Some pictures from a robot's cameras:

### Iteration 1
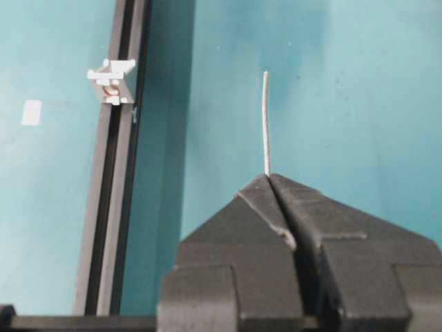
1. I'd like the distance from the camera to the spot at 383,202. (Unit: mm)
~274 millimetres
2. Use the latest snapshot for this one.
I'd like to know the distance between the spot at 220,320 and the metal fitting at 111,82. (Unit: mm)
~195 millimetres

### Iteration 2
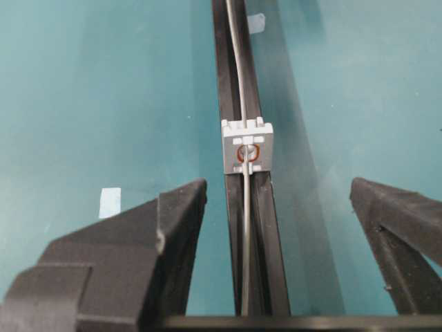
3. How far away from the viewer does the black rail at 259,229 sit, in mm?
~179 millimetres
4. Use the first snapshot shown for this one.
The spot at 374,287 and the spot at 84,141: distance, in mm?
~251 millimetres
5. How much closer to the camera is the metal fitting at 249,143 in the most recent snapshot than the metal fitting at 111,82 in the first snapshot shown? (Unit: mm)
68 millimetres
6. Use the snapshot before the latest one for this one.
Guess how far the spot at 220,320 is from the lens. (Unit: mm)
~68 millimetres
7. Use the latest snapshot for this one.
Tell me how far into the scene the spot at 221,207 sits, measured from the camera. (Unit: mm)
~225 millimetres
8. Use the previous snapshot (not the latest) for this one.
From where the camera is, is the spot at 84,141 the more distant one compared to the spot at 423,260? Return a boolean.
true
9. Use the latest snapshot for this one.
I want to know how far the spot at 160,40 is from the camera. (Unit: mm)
~297 millimetres
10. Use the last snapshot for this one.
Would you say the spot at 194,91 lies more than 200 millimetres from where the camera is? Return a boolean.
true
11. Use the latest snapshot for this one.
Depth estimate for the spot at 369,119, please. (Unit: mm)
~253 millimetres
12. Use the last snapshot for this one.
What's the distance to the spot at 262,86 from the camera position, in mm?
~271 millimetres
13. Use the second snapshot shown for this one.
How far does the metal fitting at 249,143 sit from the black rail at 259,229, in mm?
~35 millimetres
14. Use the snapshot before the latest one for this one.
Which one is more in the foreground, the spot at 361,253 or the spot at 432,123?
the spot at 361,253
